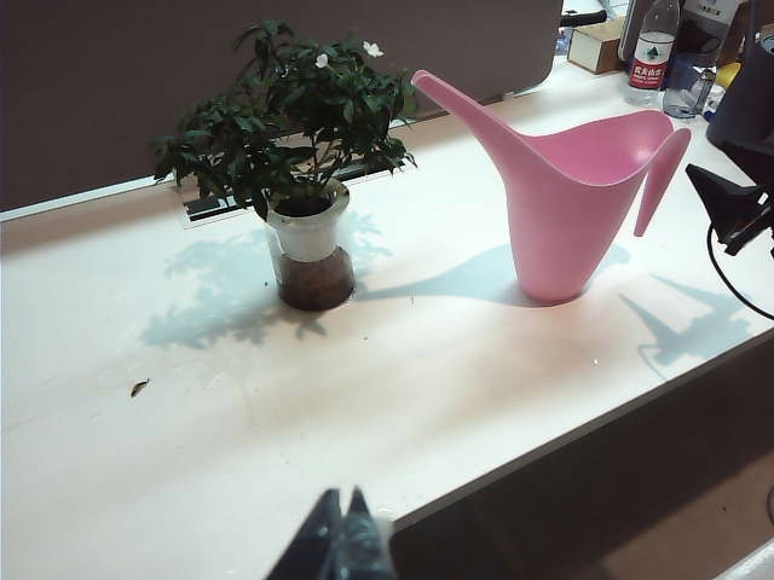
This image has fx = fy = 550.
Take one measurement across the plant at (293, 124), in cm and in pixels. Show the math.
Actual size ≈ 22.2 cm
Edge pixels: (202, 102), (406, 152)
Size in the image = √((406 - 202)² + (152 - 102)²) = 210 px
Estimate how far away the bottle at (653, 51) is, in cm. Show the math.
Actual size ≈ 6.2 cm
Edge pixels: (636, 46), (667, 56)
Size in the image = √((667 - 636)² + (56 - 46)²) = 33 px
Depth = focal length × actual size / size in the image = 550 × 6.2 / 33 = 103.3 cm
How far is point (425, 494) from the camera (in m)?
0.515
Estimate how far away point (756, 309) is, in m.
0.675
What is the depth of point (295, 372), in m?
0.626
